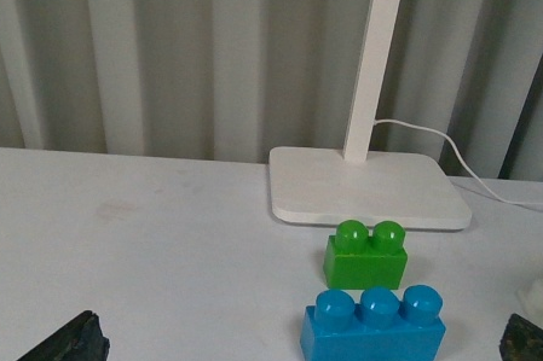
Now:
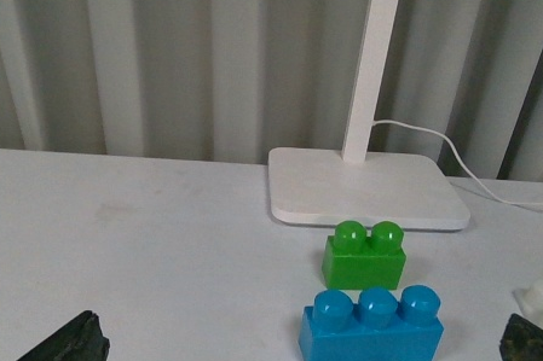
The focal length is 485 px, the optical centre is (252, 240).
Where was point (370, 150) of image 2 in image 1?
[371, 149]
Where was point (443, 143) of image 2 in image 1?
[444, 142]
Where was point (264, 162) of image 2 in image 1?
[265, 161]
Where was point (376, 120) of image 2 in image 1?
[377, 119]
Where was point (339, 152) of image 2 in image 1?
[340, 152]
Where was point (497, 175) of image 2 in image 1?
[499, 175]
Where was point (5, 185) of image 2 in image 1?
[5, 184]
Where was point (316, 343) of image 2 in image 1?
[318, 343]
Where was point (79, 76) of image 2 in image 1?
[79, 75]
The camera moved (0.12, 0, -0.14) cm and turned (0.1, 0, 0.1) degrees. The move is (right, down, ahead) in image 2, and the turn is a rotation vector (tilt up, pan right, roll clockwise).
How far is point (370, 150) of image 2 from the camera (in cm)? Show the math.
Same point in image 1: (371, 149)
Lens distortion: small
With the camera's turn undone = (371, 149) rotated by (-0.1, 0, -0.1) degrees = (371, 150)
Parallax in x = 371 - 370 = 1 px, too small to triangulate
Depth by eye ~ 69.1 cm
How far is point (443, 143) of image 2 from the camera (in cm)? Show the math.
Same point in image 1: (444, 142)
Lens distortion: small
With the camera's turn undone = (444, 142) rotated by (-0.1, 0, -0.1) degrees = (444, 143)
Parallax in x = 444 - 443 = 1 px, too small to triangulate
Depth by eye ~ 66.6 cm
